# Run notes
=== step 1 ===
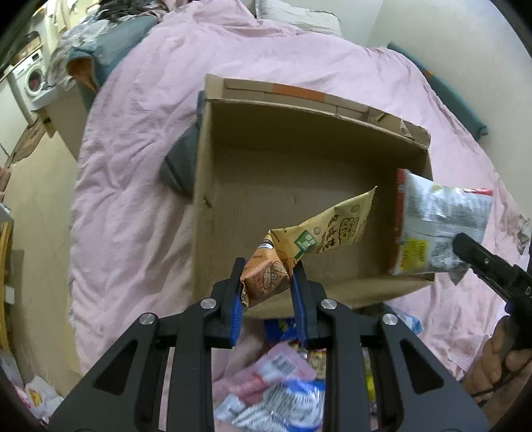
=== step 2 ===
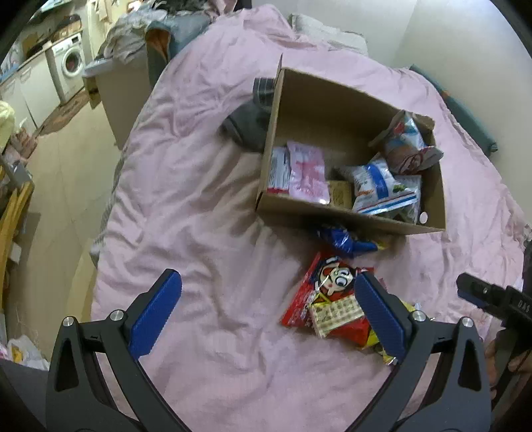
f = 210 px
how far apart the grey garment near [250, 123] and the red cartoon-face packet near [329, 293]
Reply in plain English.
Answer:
I get 28.6 centimetres.
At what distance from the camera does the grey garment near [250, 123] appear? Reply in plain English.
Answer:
I'd say 32.5 centimetres.
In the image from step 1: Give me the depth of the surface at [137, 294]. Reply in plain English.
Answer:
Close to 19.5 centimetres.
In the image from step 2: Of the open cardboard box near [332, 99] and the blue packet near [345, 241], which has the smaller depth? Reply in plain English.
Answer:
That would be the blue packet.
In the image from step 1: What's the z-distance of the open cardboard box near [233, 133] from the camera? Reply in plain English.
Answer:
The open cardboard box near [233, 133] sits about 21.6 centimetres away.
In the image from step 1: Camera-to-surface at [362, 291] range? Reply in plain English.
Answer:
Somewhere near 19.2 centimetres.
